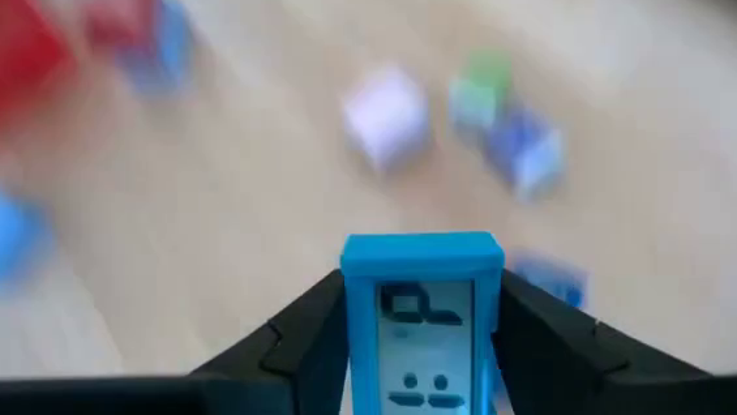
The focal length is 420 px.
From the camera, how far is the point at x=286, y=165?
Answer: approx. 29.2 centimeters
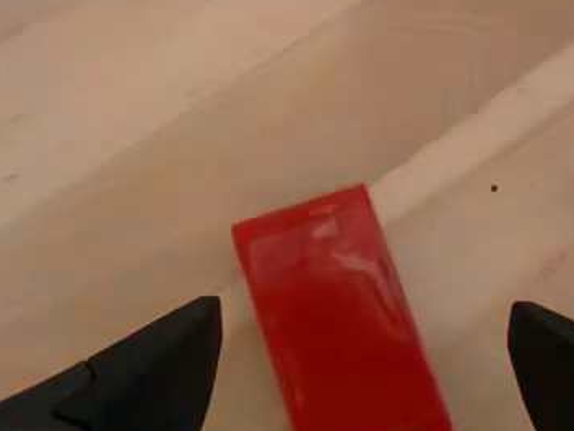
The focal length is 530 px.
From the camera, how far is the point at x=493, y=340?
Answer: approx. 13.2 centimeters
